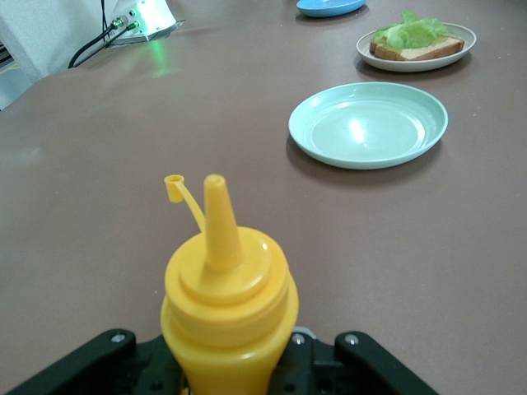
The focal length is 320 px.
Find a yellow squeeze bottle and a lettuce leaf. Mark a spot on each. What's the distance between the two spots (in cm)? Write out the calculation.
Yellow squeeze bottle: pixel (229, 310), depth: about 8.7 cm
Lettuce leaf: pixel (414, 32), depth: about 55.9 cm
Gap across the image: about 42.6 cm
Depth gap = 55.9 - 8.7 = 47.2 cm
Distance = sqrt(gap across the image^2 + depth gap^2) = sqrt(42.6^2 + 47.2^2) = 63.6 cm
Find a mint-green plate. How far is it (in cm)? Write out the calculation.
Pixel: (363, 125)
Opposite edges: (289, 125), (446, 125)
Size in pixels = 446 - 289 = 157 px
Actual size: about 19.3 cm
Distance = focal length * actual size / size in pixels = 320 * 19.3 / 157 = 39.3 cm
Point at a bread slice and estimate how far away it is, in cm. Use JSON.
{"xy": [445, 45], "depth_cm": 54.0}
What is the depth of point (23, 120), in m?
0.670
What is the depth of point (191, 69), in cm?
72.9
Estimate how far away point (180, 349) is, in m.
0.091
